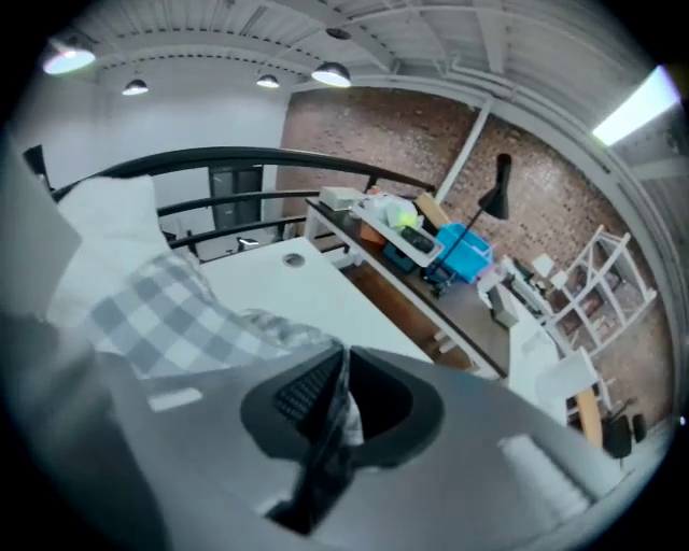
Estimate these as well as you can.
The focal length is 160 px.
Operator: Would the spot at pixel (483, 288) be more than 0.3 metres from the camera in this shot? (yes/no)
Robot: yes
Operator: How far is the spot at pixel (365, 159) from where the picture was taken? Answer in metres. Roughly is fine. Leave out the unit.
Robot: 2.9
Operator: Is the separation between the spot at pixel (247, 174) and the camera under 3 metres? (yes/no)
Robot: no
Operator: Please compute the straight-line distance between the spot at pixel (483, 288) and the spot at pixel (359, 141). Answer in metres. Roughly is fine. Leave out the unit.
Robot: 3.5
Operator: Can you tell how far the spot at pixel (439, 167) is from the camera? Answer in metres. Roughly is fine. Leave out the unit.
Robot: 2.1
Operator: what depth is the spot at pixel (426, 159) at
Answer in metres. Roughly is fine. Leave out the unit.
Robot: 2.1
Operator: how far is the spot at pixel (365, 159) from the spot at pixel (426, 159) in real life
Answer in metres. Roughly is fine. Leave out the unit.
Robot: 1.3
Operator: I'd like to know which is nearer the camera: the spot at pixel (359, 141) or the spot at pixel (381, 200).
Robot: spot at pixel (381, 200)
